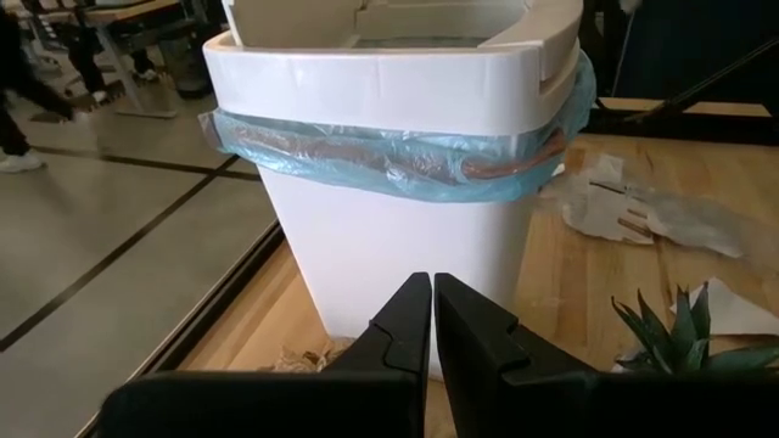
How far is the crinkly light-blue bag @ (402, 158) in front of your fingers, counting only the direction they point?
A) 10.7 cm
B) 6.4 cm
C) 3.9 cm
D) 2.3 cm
A

